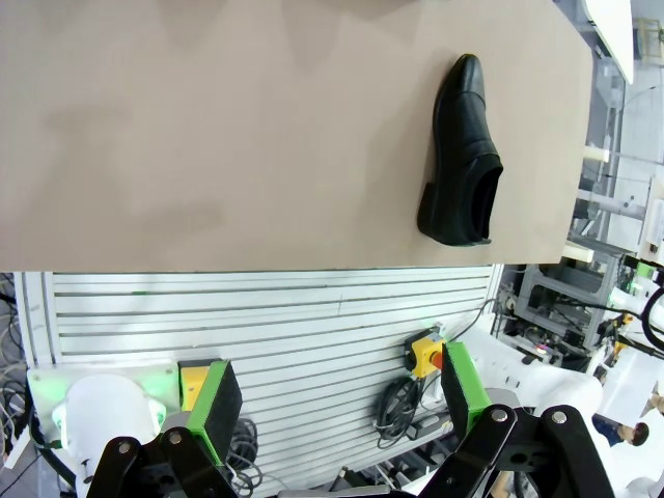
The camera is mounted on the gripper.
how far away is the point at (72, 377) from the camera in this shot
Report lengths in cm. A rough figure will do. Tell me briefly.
Relative to the camera, the point at (72, 377) sits at a depth of 43 cm.
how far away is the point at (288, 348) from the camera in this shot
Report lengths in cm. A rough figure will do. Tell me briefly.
Relative to the camera, the point at (288, 348) sits at a depth of 64 cm.
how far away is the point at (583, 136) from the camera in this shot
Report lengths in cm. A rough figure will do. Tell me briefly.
Relative to the camera, the point at (583, 136) sits at a depth of 79 cm.
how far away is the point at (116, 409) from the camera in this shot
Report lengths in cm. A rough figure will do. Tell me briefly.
Relative to the camera, the point at (116, 409) sits at a depth of 42 cm.
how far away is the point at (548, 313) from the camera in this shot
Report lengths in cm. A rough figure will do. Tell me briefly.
Relative to the camera, the point at (548, 313) sits at a depth of 230 cm.
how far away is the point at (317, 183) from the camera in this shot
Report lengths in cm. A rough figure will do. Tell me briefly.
Relative to the camera, the point at (317, 183) sits at a depth of 42 cm.
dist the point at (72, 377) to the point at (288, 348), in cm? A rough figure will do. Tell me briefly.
Measured in 3D, the distance from the point at (72, 377) to the point at (288, 348) is 37 cm.
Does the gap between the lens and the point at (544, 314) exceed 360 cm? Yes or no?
No
